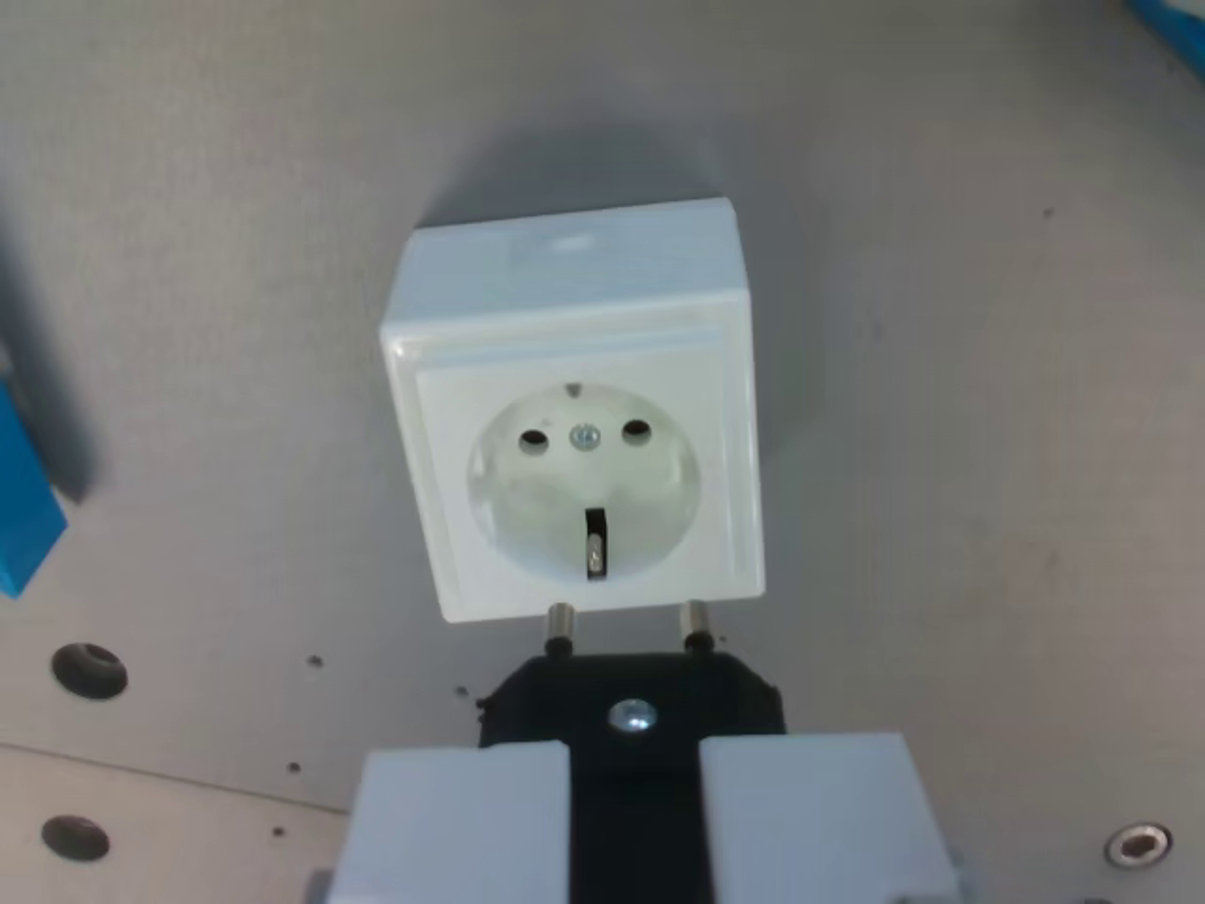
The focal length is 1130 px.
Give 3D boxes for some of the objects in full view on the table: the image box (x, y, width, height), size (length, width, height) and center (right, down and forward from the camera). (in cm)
white power socket: [380, 200, 384, 422], [6.0, 5.9, 5.0], [-0.3, -1.0, 21.3] cm

